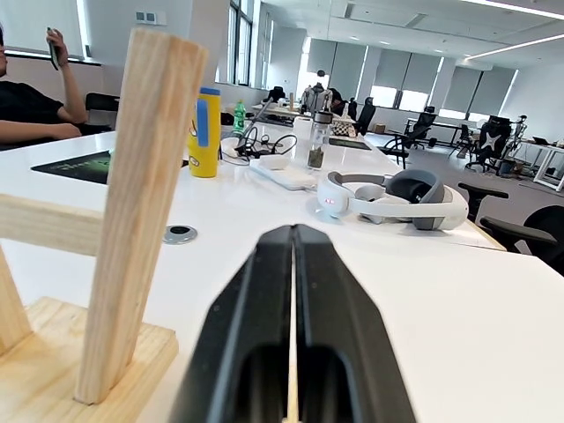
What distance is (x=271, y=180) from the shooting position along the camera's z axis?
0.595 meters

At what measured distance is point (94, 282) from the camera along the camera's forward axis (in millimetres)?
126

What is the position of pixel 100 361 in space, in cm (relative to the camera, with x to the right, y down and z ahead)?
(-9.7, 7.2, 14.0)

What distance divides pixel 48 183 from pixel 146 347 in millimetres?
415

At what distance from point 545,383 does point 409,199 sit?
1.140 ft

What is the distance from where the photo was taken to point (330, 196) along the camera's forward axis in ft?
1.473

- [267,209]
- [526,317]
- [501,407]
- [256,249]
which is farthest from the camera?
[267,209]

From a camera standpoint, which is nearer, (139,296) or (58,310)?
(139,296)

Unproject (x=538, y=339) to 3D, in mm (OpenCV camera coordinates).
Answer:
(252, 115, 262)

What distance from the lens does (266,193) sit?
0.521m

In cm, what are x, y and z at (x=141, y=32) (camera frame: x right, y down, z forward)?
(-4.9, -6.6, 9.1)

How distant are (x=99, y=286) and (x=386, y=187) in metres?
0.509

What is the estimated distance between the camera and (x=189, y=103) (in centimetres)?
10.9

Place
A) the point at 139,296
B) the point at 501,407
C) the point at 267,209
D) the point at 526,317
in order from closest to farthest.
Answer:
the point at 139,296 < the point at 501,407 < the point at 526,317 < the point at 267,209

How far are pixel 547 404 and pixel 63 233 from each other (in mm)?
350

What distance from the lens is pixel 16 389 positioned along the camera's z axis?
14.8 centimetres

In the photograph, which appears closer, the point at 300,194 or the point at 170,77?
the point at 170,77

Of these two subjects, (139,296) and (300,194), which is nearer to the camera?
(139,296)

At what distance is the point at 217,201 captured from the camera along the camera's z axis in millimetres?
458

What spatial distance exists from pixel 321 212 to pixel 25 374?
0.397 metres

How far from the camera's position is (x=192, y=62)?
0.102 metres

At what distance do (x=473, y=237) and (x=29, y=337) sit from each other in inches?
22.07

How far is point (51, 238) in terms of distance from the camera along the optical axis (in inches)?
5.11
